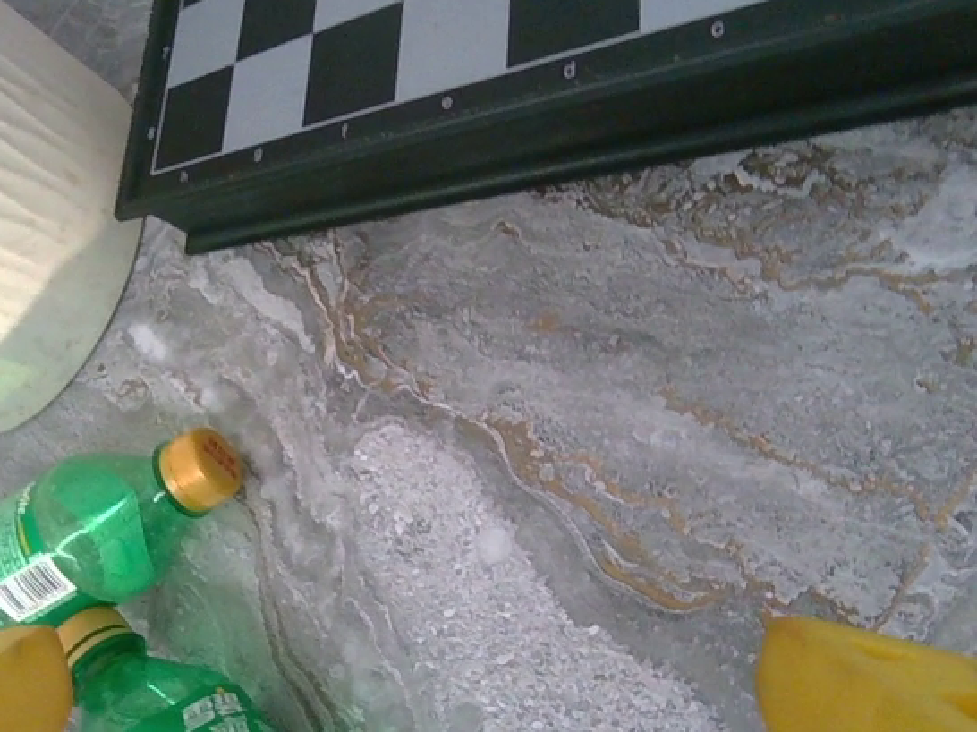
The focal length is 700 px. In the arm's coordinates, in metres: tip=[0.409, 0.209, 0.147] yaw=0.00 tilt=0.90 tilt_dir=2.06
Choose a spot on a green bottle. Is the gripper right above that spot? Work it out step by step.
Green bottle: at (88, 536)
Where the gripper would land: (641, 635)
Error right in the picture ≈ -0.182 m
Error up in the picture ≈ 0.036 m
Picture right, in the arm's axes = (cos(yaw), sin(yaw)) = (cos(0.00), sin(0.00)) = (1.000, 0.000)
Picture up, in the arm's axes = (-sin(yaw), cos(yaw)) = (0.000, 1.000)
Move = error right · picture right + error up · picture up = -0.182 · (1.000, 0.000) + 0.036 · (0.000, 1.000) = (-0.182, 0.036) m
Goal = tip + move = (0.409, 0.209) + (-0.182, 0.036) = (0.227, 0.245) m
Length of the move = √((-0.182)² + 0.036²) = 0.186 m
Lined up (within 0.02 m)? 0.186 ≥ 0.02, so no
